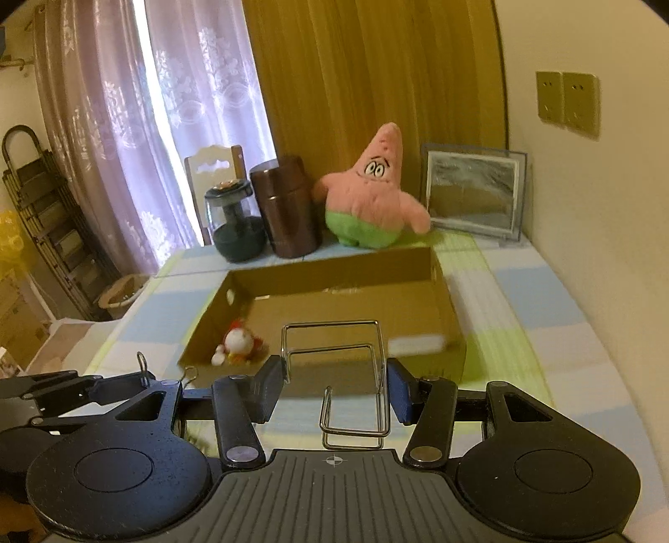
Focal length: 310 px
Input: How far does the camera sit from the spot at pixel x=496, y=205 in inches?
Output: The spot at pixel x=496, y=205 sits about 20.7 in away.
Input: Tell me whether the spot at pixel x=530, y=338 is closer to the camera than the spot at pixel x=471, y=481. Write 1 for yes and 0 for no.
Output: 0
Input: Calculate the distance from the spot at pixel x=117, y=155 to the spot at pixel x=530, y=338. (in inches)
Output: 79.8 in or so.
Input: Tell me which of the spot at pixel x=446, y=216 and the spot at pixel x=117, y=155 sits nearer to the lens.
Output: The spot at pixel x=446, y=216, by the look of it.
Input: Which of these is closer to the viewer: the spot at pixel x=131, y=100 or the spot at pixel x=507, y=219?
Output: The nearer one is the spot at pixel x=507, y=219.
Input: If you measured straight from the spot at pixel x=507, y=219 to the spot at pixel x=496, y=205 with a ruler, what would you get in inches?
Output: The distance is about 1.4 in.
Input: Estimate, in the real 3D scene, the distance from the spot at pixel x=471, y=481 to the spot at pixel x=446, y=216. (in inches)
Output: Estimated: 24.2 in.
